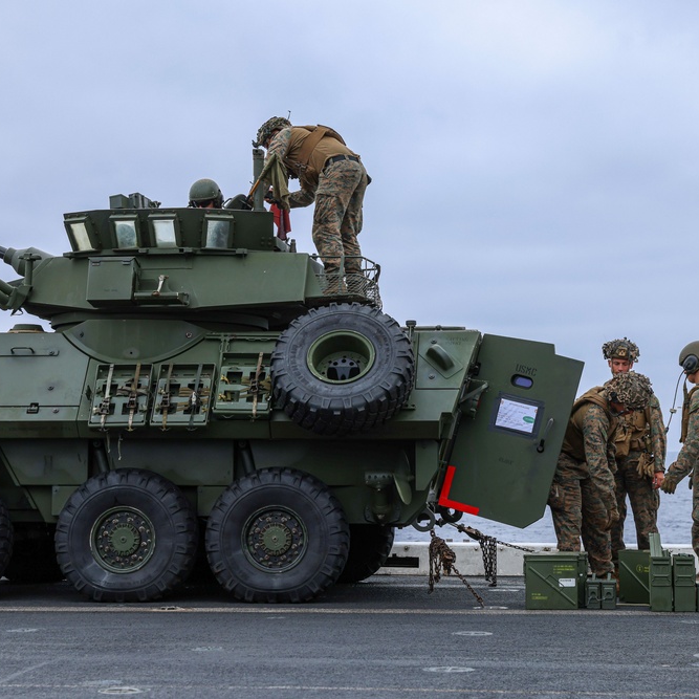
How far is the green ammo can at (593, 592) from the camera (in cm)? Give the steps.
Opposite edges: (592, 576), (592, 609)
Physical span ≈ 27.8 cm
Span in the image = 609 - 576 = 33 px
Focal length ≈ 1350 px
Distance = focal length · physical span / span in the image = 1350 · 27.8 / 33 = 1137.3 cm
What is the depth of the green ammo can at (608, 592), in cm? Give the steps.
Opposite edges: (608, 574), (608, 609)
Physical span ≈ 29.0 cm
Span in the image = 609 - 574 = 35 px
Distance = focal length · physical span / span in the image = 1350 · 29.0 / 35 = 1118.6 cm
